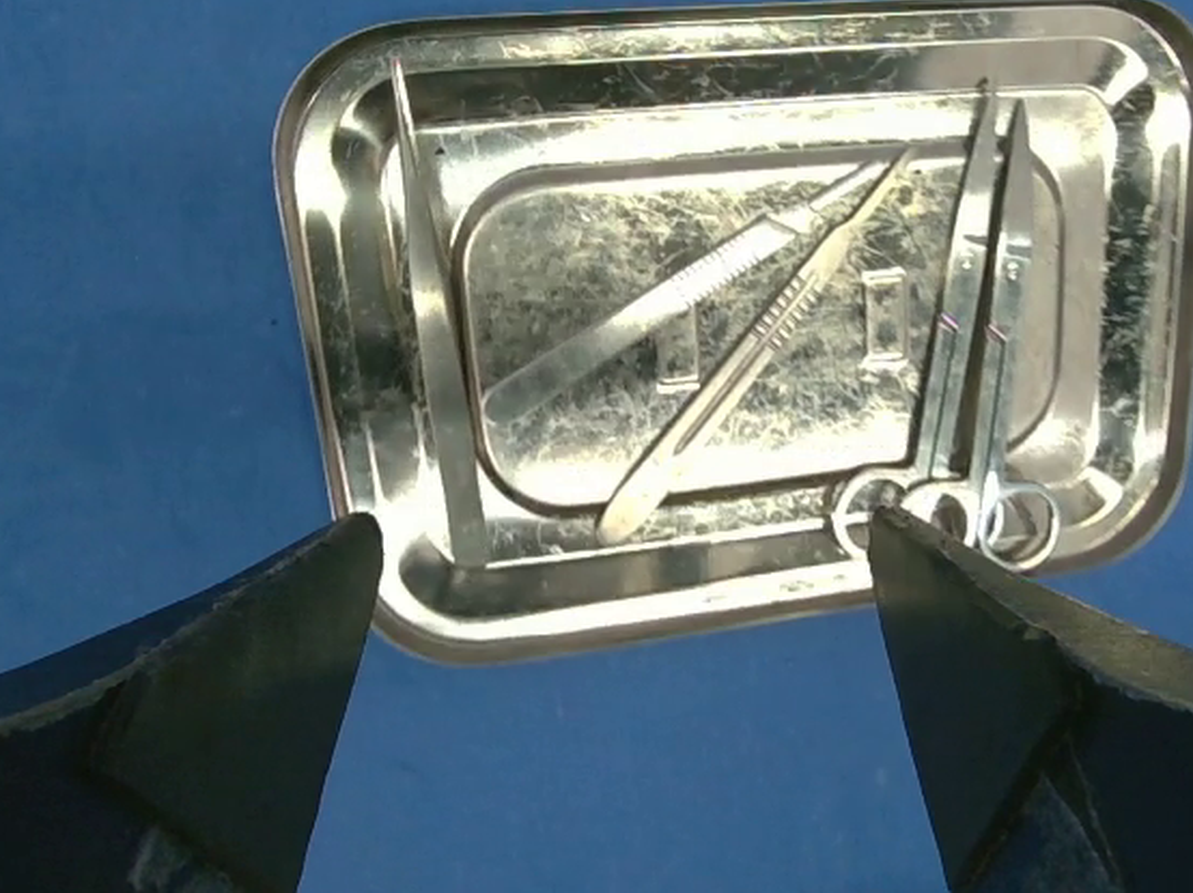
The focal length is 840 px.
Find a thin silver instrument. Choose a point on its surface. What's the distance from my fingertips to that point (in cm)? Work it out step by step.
Where the fingertips would meet: pixel (626, 522), depth ≈ 14.8 cm
Thin silver instrument: pixel (569, 360), depth ≈ 22.2 cm
Ahead = object depth - fingertip depth = 22.2 - 14.8 = 7.4 cm
Right of the fingertips ≈ -1.9 cm
Down from the fingertips ≈ -3.1 cm
Distance = √(ahead² + right² + down²) = √(7.4² + (-1.9)² + (-3.1)²) = 8.2 cm
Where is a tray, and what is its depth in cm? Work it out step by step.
Position in the image: (599, 149)
Edges: (739, 9), (764, 616)
Size in the image = √((764 - 739)² + (616 - 9)²) = 608 px
Physical size ≈ 16.5 cm
Depth = focal length · physical size / size in the image = 840 · 16.5 / 608 = 22.8 cm
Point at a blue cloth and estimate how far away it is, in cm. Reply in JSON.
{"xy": [153, 1], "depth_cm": 18.8}
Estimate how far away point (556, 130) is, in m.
0.209
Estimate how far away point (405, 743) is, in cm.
23.5
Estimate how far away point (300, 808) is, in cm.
11.2
